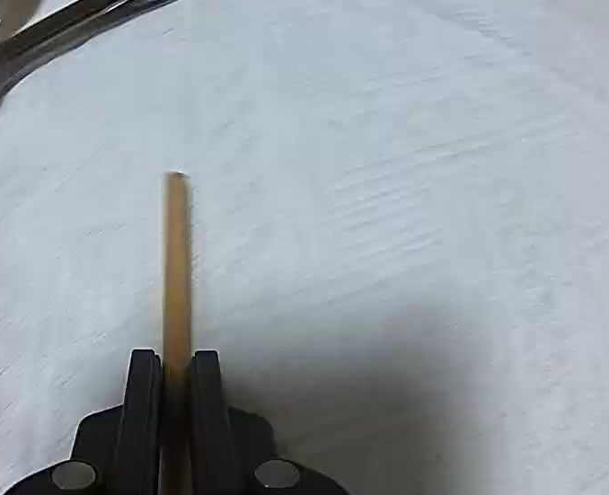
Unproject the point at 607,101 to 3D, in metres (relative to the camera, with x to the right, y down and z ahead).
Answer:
(0.129, -0.056, 0.199)

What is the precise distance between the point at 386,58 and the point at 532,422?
0.13 meters

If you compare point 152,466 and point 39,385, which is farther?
point 39,385

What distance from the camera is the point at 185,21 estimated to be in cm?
19.6

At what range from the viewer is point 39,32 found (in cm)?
18.3

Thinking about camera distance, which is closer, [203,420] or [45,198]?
[203,420]

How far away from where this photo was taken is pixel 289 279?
14.6cm

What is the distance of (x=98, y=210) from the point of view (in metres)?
0.15

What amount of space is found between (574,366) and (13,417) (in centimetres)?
14.9

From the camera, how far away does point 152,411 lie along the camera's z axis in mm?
95

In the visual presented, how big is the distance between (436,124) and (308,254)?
68 millimetres

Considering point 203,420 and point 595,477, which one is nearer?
point 203,420

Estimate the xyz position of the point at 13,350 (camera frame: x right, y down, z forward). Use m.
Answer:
(-0.073, 0.028, 0.126)

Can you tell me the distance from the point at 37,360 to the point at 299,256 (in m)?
0.07

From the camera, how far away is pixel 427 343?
0.14 m

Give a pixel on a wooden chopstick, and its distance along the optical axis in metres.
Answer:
(179, 258), 0.143 metres

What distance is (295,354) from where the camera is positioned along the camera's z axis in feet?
0.45

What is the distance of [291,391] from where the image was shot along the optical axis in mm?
131
